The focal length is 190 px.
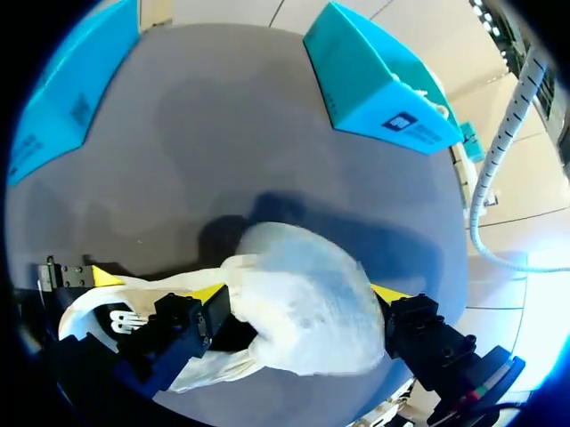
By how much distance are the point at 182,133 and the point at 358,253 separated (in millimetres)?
298

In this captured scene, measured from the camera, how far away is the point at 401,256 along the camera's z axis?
316 millimetres

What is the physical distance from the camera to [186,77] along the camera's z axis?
7.44 inches

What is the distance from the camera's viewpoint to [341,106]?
0.253 m

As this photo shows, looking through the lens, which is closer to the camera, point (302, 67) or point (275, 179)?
point (275, 179)

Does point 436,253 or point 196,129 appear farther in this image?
point 436,253

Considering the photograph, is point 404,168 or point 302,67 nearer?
point 302,67

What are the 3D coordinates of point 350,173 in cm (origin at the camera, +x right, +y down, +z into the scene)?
(8.4, -7.3, 28.5)

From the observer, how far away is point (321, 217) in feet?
0.822

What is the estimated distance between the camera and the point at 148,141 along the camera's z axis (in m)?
0.164

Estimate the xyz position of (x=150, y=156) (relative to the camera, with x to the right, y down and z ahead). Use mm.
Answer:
(-177, -76, 166)

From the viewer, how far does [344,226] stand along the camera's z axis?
10.44 inches

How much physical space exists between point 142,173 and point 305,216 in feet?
0.705

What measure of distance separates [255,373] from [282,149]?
1.004ft

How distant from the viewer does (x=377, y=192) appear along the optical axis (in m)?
0.306

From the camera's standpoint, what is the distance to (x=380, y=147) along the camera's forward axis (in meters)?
0.333

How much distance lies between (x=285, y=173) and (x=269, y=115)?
0.095m
